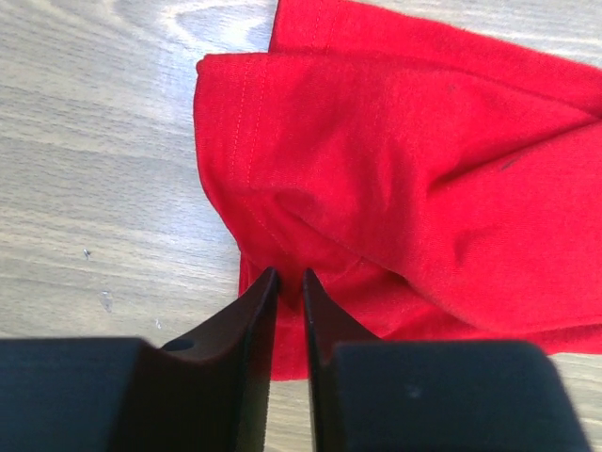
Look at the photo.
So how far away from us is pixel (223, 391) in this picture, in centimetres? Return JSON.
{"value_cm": 5.4}
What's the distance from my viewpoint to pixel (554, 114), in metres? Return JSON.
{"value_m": 0.146}
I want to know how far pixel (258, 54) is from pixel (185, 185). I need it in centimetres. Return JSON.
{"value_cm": 6.3}
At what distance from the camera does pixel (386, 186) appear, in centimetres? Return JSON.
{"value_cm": 14.1}
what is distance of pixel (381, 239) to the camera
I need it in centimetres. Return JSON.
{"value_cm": 14.5}
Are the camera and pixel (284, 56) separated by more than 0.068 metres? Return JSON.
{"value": true}
